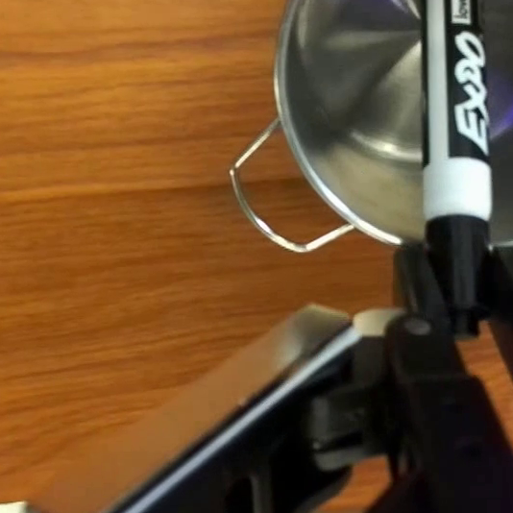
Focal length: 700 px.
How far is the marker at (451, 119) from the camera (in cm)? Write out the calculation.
True size ~ 1.6 cm
Opposite edges: (423, 120), (488, 118)
Size in pixels = sqrt((488 - 423)**2 + (120 - 118)**2) = 65 px
Distance = focal length * true size / size in pixels = 700 * 1.6 / 65 = 17.2 cm
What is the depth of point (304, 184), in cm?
25.6
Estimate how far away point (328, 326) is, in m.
0.123
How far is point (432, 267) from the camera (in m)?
0.165
